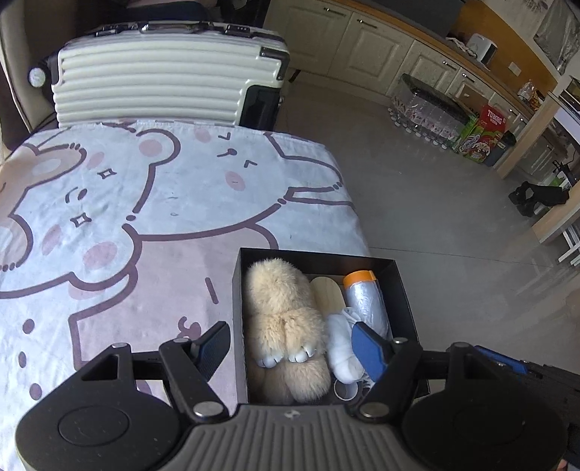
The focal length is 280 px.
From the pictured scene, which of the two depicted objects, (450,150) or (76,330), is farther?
(450,150)

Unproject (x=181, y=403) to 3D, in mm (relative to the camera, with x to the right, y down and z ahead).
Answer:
(-28, 43, 59)

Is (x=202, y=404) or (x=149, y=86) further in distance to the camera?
(x=149, y=86)

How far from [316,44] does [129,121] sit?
1.039m

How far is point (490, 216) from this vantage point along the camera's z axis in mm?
1076

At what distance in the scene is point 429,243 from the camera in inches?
31.06

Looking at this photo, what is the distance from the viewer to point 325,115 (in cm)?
110.4

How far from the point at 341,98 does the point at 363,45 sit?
0.310 metres

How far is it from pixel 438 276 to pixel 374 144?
608mm

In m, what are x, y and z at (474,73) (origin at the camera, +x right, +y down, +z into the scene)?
(1.058, -0.977, 1.176)

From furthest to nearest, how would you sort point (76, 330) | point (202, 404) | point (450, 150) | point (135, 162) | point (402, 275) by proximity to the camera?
point (450, 150)
point (402, 275)
point (135, 162)
point (76, 330)
point (202, 404)

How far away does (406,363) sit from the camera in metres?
0.077

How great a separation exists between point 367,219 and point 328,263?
0.462m

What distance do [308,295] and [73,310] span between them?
0.913 ft

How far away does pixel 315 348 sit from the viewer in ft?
0.810

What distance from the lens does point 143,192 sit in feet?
1.260

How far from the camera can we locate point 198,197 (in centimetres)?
40.5

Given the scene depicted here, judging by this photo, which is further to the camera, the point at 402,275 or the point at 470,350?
the point at 402,275

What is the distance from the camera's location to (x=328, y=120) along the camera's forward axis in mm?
1079

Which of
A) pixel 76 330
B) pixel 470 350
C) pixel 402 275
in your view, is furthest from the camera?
pixel 402 275

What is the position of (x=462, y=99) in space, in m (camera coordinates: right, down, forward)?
(1.014, -0.841, 1.302)

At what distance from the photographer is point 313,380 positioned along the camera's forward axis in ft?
0.787

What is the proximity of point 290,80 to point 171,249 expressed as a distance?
121.6 centimetres
